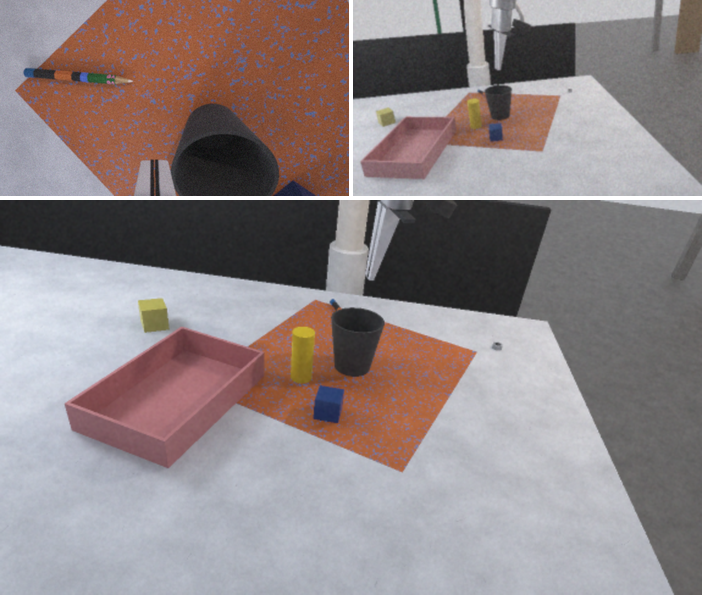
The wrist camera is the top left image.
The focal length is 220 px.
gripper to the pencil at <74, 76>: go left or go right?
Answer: Left.
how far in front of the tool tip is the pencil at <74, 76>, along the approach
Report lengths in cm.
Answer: 12.6cm.
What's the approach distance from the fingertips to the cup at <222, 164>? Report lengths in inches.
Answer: 3.6in.
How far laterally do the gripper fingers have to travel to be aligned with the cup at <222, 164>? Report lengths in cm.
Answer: Right 7.1cm.
